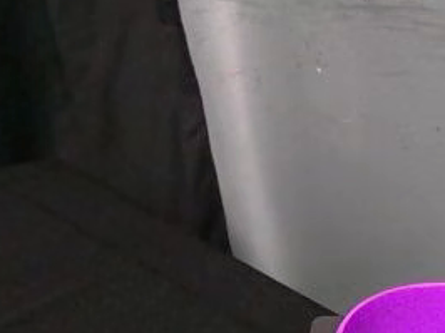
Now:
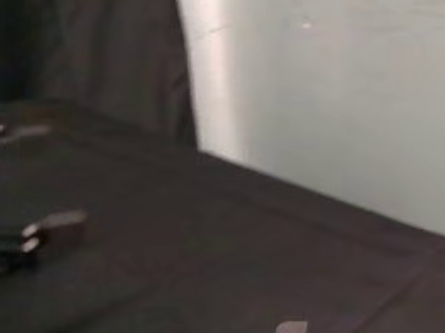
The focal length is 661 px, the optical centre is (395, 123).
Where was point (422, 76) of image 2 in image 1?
[437, 125]
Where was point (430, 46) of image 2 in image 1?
[443, 93]
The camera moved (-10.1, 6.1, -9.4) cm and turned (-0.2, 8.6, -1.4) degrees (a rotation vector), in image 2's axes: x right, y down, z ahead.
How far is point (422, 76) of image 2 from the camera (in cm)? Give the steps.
Same point in image 1: (437, 125)
Lens distortion: small
Corrected for the turn = (437, 125) rotated by (0.2, -8.6, 1.4) degrees = (338, 123)
Parallax in x = 338 - 422 = -84 px
Pixels from centre = 338 - 395 = -57 px
Depth = (focal length * move right - pixels from centre * move ahead) / parallax = (661 * (-10.1) - (-57) * (-9.4)) / (-84) = (-6676.1 - 535.8) / (-84) = -7211.9 / (-84) = 85.9 cm
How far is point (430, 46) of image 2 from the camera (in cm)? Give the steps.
Same point in image 1: (443, 93)
Lens distortion: small
Corrected for the turn = (443, 93) rotated by (0.2, -8.6, 1.4) degrees = (344, 91)
Parallax in x = 344 - 430 = -86 px
Pixels from centre = 344 - 395 = -51 px
Depth = (focal length * move right - pixels from centre * move ahead) / parallax = (661 * (-10.1) - (-51) * (-9.4)) / (-86) = (-6676.1 - 479.4) / (-86) = -7155.5 / (-86) = 83.2 cm
